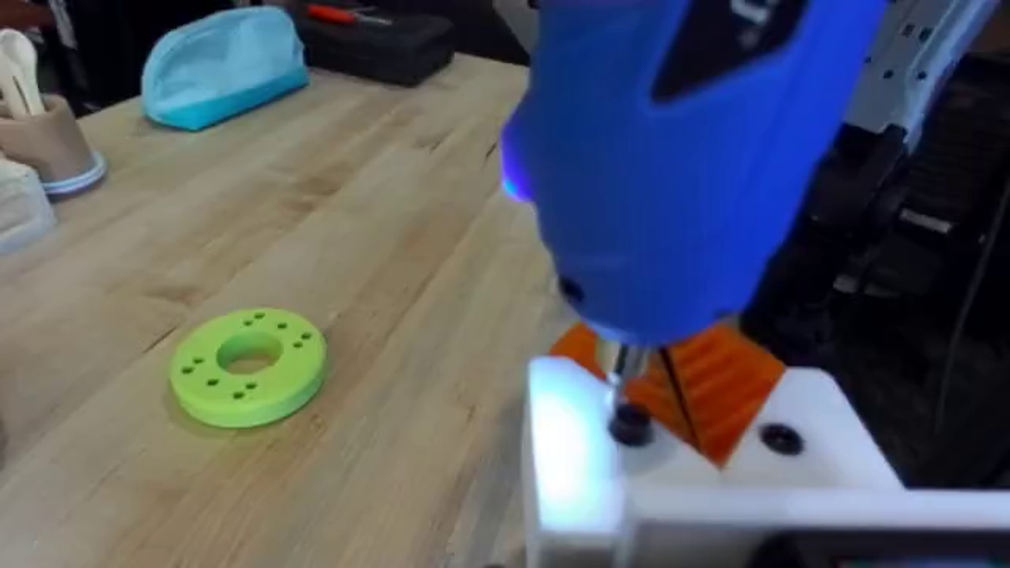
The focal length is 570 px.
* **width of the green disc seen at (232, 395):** 8.6 cm
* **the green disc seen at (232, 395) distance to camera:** 32.5 cm
